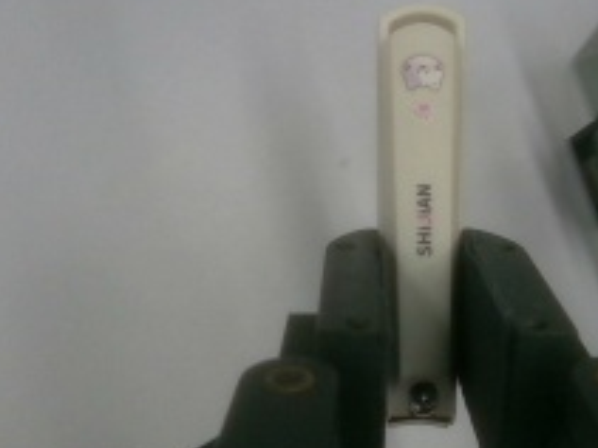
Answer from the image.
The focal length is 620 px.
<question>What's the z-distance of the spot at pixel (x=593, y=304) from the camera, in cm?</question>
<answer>About 15.9 centimeters</answer>
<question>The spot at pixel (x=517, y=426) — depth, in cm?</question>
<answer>About 7.1 centimeters</answer>
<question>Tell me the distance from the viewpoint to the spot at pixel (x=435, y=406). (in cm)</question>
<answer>About 8.9 centimeters</answer>
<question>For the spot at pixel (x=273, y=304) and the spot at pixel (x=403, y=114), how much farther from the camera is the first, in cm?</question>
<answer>About 7.6 centimeters</answer>
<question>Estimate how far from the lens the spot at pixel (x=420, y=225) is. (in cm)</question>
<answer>About 8.8 centimeters</answer>
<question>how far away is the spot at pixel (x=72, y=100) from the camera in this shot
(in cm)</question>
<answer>About 17.5 centimeters</answer>
